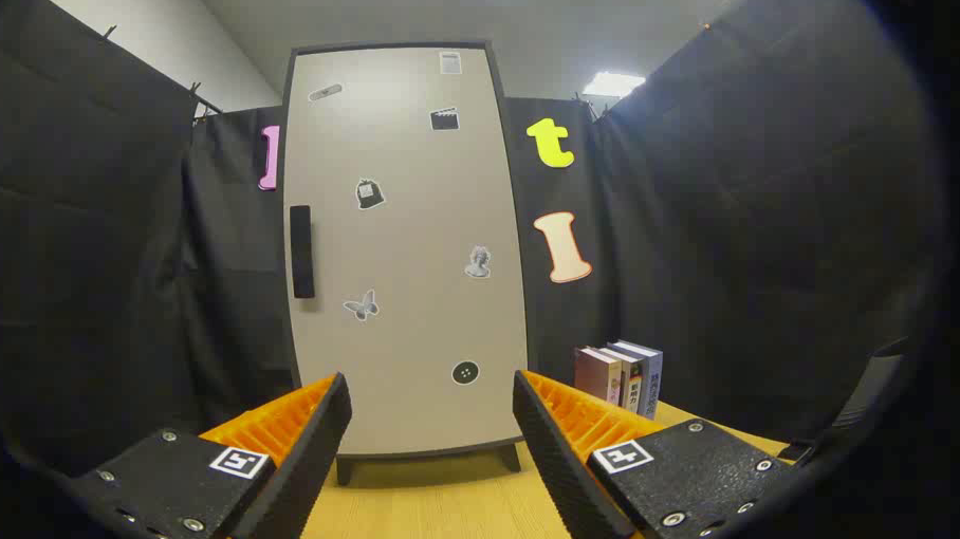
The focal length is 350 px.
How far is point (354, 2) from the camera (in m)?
1.880
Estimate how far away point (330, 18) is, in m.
2.011
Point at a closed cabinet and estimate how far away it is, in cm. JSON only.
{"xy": [406, 260], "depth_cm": 49.3}
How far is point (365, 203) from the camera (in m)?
0.501
